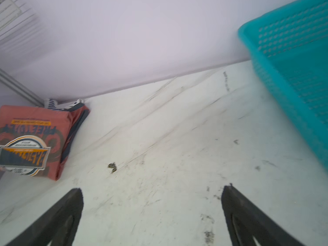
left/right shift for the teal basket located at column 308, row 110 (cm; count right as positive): +22
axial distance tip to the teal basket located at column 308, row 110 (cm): 13
